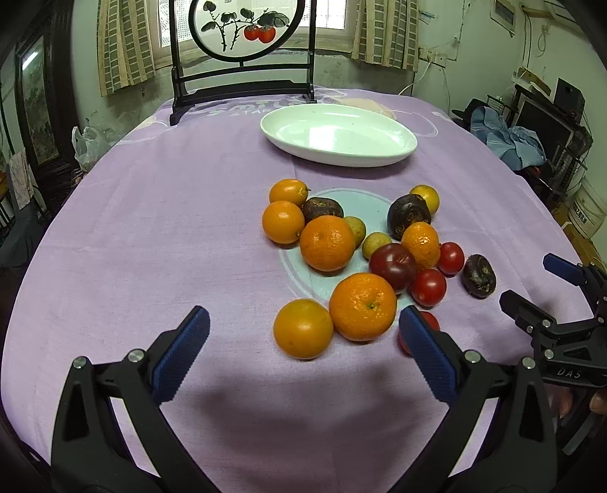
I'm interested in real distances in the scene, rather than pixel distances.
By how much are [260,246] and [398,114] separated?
1.573 feet

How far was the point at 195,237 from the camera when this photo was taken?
20.7 cm

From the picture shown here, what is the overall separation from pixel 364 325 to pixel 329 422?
0.219ft

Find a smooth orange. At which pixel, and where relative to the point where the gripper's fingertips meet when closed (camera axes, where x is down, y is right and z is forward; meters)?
(302, 328), offset (0.014, 0.000, -0.006)

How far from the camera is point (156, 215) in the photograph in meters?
0.23

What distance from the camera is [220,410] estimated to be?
0.366 feet

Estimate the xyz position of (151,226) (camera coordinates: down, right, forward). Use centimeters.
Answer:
(-1.5, -16.3, 21.3)

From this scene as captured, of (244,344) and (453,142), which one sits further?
(453,142)

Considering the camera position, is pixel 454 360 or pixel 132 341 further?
pixel 132 341

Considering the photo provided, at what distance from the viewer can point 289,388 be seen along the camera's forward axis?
12.6 cm

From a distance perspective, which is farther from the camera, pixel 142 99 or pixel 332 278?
pixel 142 99

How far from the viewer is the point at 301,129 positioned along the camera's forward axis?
372 mm

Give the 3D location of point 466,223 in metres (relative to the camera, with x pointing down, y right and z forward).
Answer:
(-0.021, 0.200, 0.235)

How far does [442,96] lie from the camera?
99.5 centimetres

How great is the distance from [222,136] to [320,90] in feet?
1.30

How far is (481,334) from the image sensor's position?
0.14 metres

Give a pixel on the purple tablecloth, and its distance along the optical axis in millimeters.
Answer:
[151, 227], 213 millimeters

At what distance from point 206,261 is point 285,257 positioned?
7.0 centimetres

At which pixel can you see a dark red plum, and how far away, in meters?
(392, 265), 0.154 meters

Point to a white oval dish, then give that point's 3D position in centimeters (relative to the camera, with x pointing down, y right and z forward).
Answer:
[337, 135], at (-17.9, 5.8, 36.5)

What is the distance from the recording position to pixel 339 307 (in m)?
0.14
